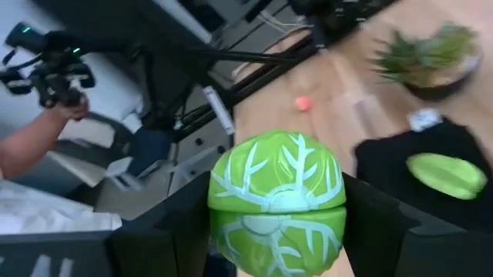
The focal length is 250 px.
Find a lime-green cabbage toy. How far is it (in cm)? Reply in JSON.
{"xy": [278, 195], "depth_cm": 7.6}
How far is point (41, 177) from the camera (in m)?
3.11
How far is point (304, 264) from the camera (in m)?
0.08
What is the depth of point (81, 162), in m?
1.62
